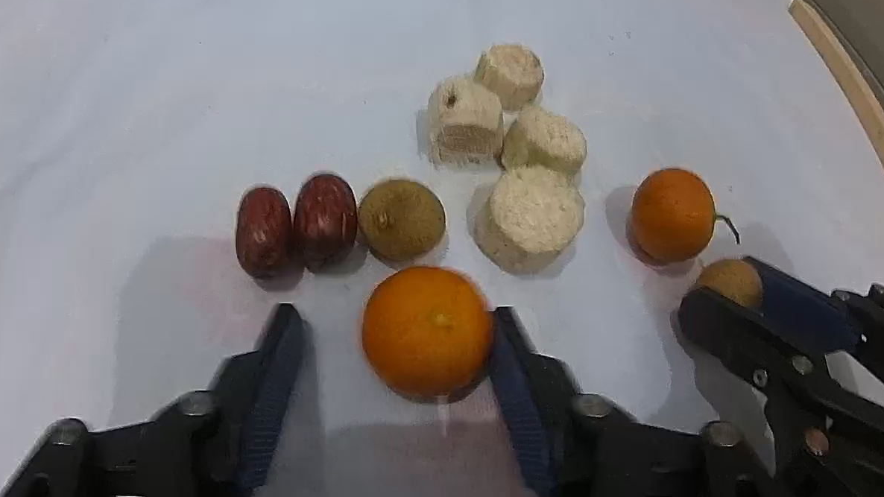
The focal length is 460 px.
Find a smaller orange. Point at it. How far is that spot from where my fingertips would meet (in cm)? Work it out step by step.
Where the fingertips would meet: at (391, 329), depth ≈ 13.1 cm
Smaller orange: at (428, 323), depth ≈ 10.3 cm
Ahead = object depth − fingertip depth = 10.3 − 13.1 = -2.8 cm
Right of the fingertips ≈ 0.9 cm
Down from the fingertips ≈ -0.9 cm
Straight-line distance = √(ahead² + right² + down²) = √((-2.8)² + 0.9² + (-0.9)²) = 3.1 cm
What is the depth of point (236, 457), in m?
0.069
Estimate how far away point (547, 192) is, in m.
0.134
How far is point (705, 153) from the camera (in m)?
0.177
